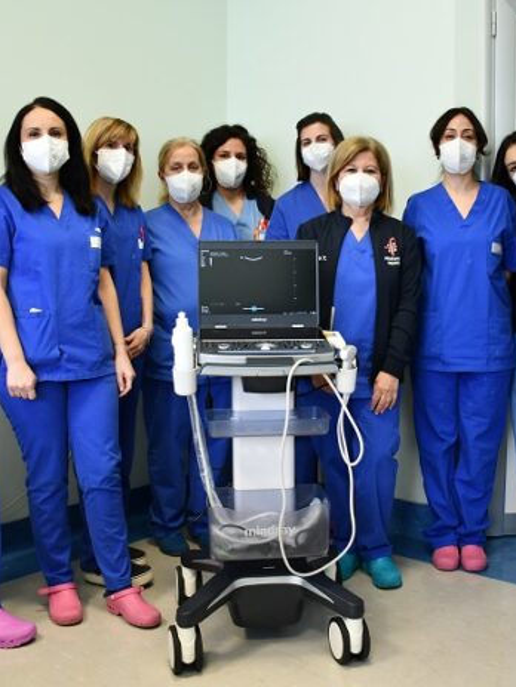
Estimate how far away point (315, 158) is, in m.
3.147
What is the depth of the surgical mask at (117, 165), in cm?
278.0
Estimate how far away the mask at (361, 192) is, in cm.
269.0
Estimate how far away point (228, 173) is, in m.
3.167
